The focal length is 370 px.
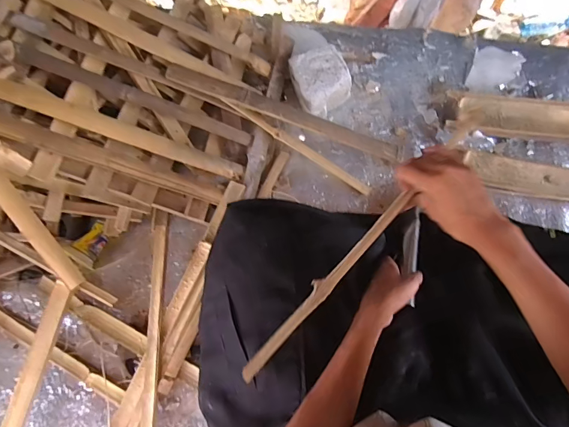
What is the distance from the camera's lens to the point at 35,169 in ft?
2.179

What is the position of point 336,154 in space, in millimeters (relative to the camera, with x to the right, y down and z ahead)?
(116, -128, 803)

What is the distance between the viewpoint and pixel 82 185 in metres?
0.702

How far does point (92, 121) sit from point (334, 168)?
1.511ft

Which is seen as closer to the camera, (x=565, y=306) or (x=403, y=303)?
(x=565, y=306)

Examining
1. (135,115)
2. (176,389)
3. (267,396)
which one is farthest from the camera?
(135,115)

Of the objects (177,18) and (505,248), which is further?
(177,18)

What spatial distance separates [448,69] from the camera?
84.9 cm

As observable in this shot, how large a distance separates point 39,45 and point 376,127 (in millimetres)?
670

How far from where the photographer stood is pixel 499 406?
487 mm

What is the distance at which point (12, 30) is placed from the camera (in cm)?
69.1

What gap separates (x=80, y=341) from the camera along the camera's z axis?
724 millimetres

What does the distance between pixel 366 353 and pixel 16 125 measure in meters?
0.646

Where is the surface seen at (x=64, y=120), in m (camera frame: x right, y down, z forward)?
(-0.378, -0.161, 0.684)

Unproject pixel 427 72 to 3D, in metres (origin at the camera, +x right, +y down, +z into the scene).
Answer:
(0.339, -0.333, 0.852)

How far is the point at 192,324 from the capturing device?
691 mm

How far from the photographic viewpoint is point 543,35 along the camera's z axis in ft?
4.472

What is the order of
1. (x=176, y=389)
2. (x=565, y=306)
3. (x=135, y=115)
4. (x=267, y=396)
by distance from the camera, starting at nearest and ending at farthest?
(x=565, y=306) → (x=267, y=396) → (x=176, y=389) → (x=135, y=115)

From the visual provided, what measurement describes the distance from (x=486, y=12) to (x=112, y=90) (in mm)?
1431

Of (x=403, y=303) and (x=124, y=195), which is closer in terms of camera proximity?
(x=403, y=303)

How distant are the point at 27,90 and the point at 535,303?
2.728 feet

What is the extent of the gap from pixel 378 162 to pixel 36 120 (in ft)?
2.175

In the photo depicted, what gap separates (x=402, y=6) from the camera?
1287 mm
